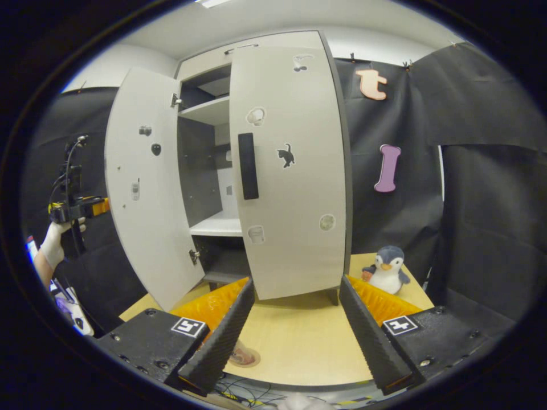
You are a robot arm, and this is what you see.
<question>camera to the point at [187, 287] distance pls
1) 108.1cm
2) 49.9cm</question>
<answer>2</answer>
<question>Tell me how far into the scene the wooden table at [297, 341] sits, measured from the camera.
1) 38.2cm
2) 18.0cm
3) 26.2cm
4) 12.4cm</question>
<answer>1</answer>
<question>Give me the depth of the point at [184, 100].
1) 28.2cm
2) 49.6cm</question>
<answer>2</answer>
<question>Less than 20cm from the camera: is that where the point at [152, 172] is?
1) No
2) Yes</question>
<answer>1</answer>
